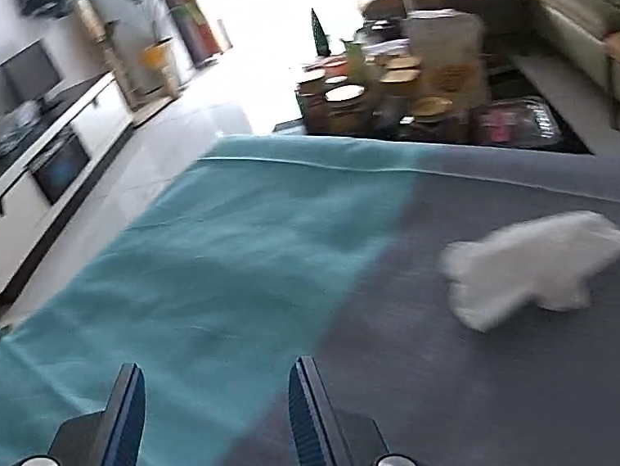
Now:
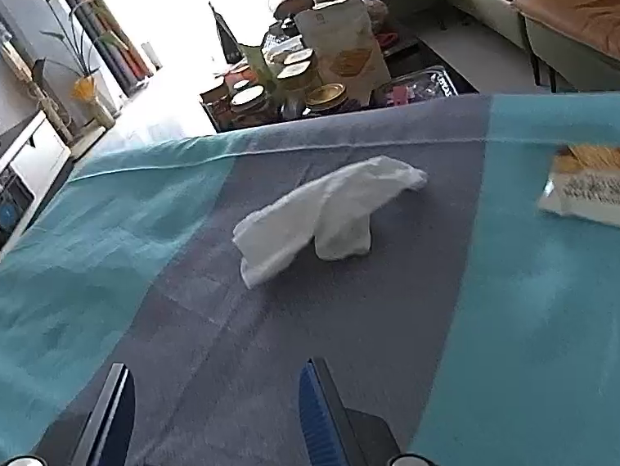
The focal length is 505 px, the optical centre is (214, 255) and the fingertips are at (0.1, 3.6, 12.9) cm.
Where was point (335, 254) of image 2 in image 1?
[556, 307]
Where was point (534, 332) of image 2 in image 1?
out of view
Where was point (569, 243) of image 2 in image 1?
out of view
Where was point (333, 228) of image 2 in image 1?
[556, 279]
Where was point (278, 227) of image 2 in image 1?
[499, 268]
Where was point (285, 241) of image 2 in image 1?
[509, 284]
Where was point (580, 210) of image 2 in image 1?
out of view
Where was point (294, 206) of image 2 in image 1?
[516, 250]
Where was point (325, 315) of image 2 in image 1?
[539, 368]
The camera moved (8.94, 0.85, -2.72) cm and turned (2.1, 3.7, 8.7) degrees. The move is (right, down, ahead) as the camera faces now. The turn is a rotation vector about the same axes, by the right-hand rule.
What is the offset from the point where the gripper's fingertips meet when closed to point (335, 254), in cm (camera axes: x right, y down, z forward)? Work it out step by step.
Match in image 1: (556, 307)
Lens distortion: too large to triangulate
Depth by eye ~ 23.5 cm
Right of the camera = (x - centre x) * depth / focal length = (335 - 214) * 23.5 / 505 = 5.6 cm
Down from the camera = (y - centre y) * depth / focal length = (254 - 255) * 23.5 / 505 = 0.0 cm
Offset = (right, down, depth) - fingertips = (5.6, 0.0, 23.5) - (0.1, 3.6, 12.9) = (5.5, -3.6, 10.6) cm
Between the fingers? no
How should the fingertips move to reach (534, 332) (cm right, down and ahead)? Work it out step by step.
Match in image 1: out of view, so can't triangulate
Depth by eye ~ 15.7 cm
Right of the camera ~ 11.7 cm
Down from the camera ~ 2.8 cm
Offset = (right, down, depth) - fingertips = (11.7, 2.8, 15.7) - (0.1, 3.6, 12.9) = (11.6, -0.8, 2.8) cm
Between the fingers? no
